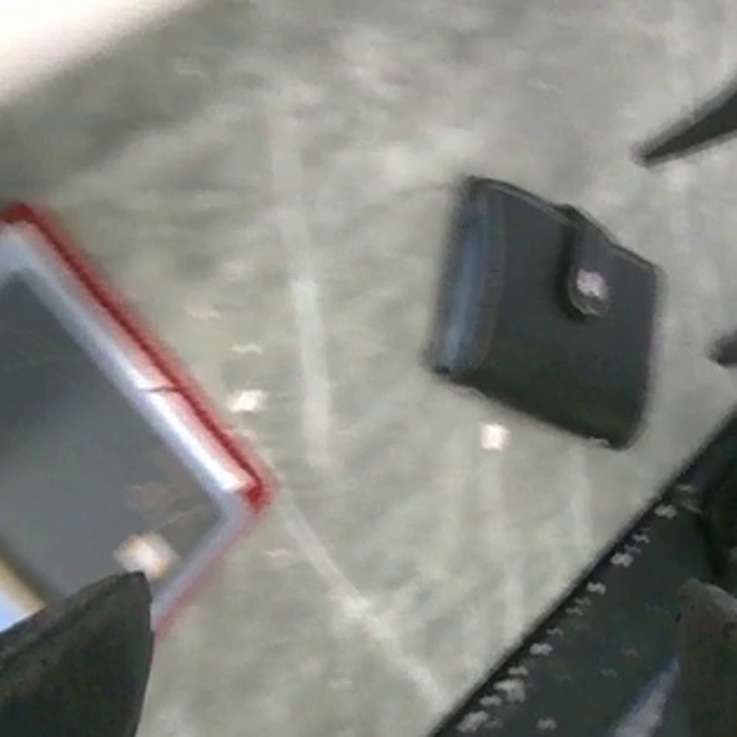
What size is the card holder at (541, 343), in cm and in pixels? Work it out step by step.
Physical size ≈ 7.7 cm
Opposite edges: (517, 409), (582, 213)
Apparent size = √((582 - 517)² + (409 - 213)²) = 206 px
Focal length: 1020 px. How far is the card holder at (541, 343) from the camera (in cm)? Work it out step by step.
Depth = focal length × physical size / apparent size = 1020 × 7.7 / 206 = 38.1 cm
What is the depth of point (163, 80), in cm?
27.9
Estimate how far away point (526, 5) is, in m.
0.385
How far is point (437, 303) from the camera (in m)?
0.353
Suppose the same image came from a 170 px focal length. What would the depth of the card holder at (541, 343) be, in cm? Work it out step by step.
Depth = focal length × physical size / apparent size = 170 × 7.7 / 206 = 6.4 cm
